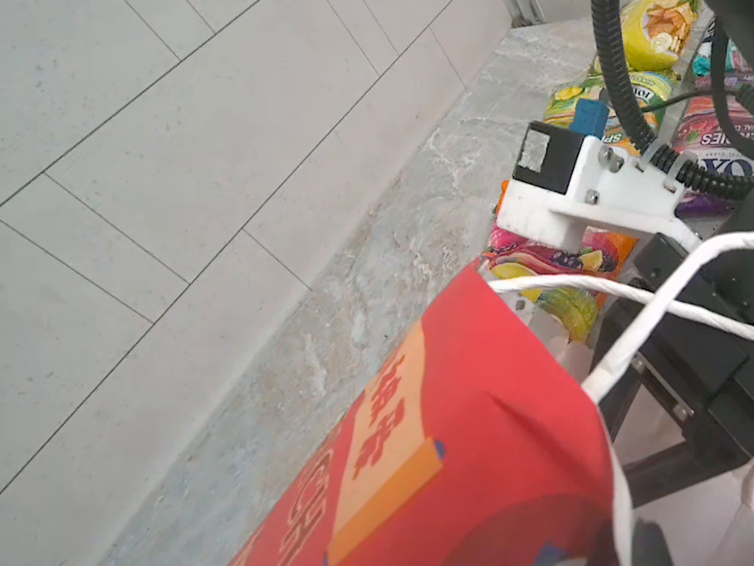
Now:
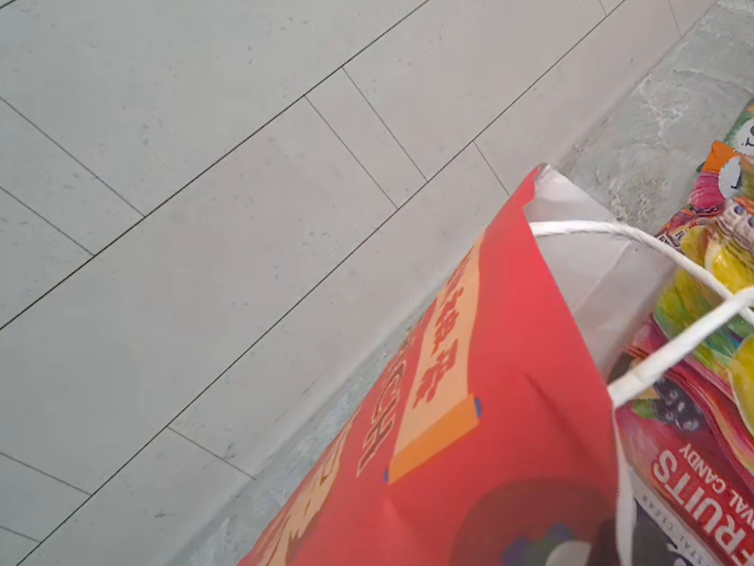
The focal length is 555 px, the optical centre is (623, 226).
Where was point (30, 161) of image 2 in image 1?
out of view
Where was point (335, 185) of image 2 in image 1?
[56, 314]
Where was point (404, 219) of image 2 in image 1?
[163, 334]
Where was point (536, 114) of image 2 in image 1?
[315, 188]
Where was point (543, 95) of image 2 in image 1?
[320, 166]
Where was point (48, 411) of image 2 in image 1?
out of view
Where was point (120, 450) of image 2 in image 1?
out of view
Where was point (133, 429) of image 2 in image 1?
out of view
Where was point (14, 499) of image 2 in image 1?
out of view
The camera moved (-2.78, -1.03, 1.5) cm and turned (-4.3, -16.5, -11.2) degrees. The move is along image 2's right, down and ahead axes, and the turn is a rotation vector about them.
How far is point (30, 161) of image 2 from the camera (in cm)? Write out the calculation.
Match in image 1: out of view, so can't triangulate
Estimated depth ~ 35.2 cm
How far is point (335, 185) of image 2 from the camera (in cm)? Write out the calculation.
Match in image 1: (56, 314)
Lens distortion: small, but non-square pixels can throw off triangulation
Estimated depth ~ 48.2 cm
